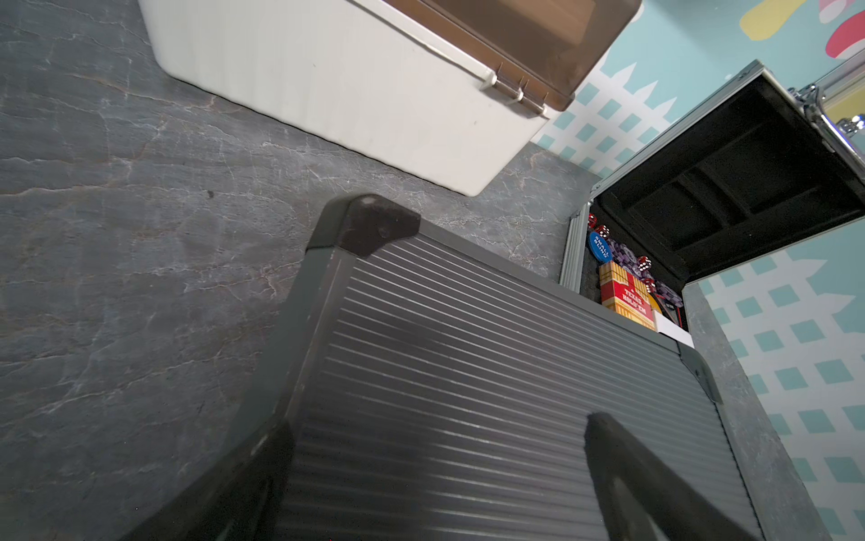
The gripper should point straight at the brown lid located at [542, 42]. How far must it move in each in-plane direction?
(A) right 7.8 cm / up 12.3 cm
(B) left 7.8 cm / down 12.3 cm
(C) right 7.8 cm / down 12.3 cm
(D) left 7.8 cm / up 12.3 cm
(A) right 7.8 cm / up 12.3 cm
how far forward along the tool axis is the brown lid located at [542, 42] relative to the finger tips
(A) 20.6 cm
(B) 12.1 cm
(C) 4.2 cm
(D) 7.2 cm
(A) 20.6 cm
